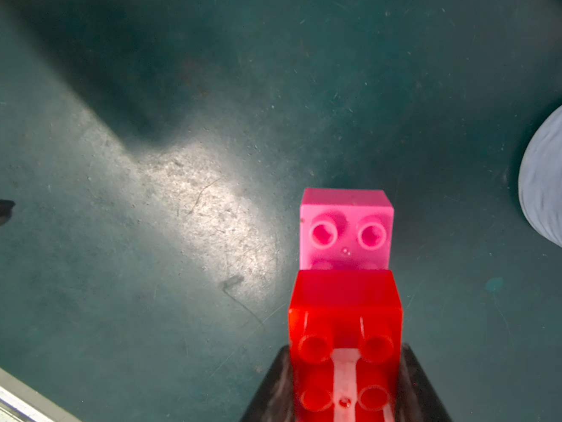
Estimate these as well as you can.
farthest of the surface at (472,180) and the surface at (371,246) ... The surface at (472,180)
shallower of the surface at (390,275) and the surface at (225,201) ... The surface at (390,275)
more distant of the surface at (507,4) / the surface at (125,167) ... The surface at (125,167)
